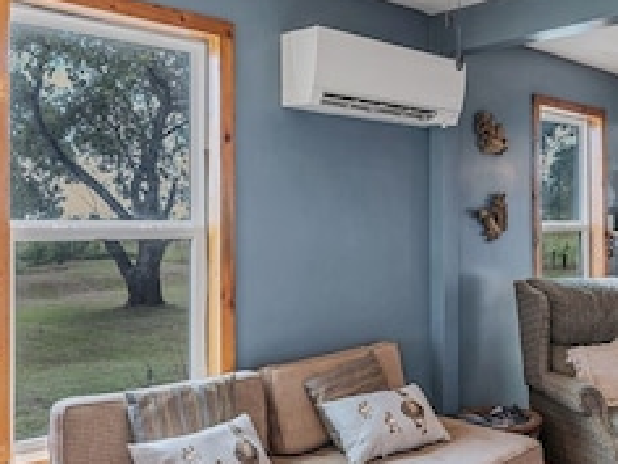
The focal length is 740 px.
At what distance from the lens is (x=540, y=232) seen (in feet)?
15.0

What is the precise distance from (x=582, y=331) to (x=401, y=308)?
3.16 feet

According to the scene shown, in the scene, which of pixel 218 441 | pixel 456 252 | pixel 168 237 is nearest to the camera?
pixel 218 441

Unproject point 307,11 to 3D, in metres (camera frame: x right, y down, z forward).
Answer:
(0.01, -0.99, 3.37)

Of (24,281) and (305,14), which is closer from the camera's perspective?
(24,281)

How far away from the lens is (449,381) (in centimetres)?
391

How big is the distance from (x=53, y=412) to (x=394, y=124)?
2108 millimetres

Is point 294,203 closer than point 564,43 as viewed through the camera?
Yes

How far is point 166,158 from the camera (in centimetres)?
307

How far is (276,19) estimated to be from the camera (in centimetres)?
326

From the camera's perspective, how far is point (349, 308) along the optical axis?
3.53m

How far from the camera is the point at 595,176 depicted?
16.5 ft

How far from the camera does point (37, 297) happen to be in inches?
108

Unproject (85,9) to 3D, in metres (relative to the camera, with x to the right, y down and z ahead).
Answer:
(-0.77, -0.79, 2.73)

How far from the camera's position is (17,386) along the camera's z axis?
8.84 feet

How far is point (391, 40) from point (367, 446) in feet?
6.57

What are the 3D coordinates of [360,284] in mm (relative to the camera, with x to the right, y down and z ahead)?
(262, 254, 3577)

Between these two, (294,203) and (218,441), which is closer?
(218,441)

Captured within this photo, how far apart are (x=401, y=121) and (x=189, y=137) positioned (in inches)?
42.8

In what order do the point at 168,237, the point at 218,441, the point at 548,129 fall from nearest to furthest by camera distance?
the point at 218,441, the point at 168,237, the point at 548,129

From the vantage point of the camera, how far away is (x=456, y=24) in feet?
12.4

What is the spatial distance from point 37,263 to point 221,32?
115 cm

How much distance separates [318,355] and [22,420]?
125 centimetres
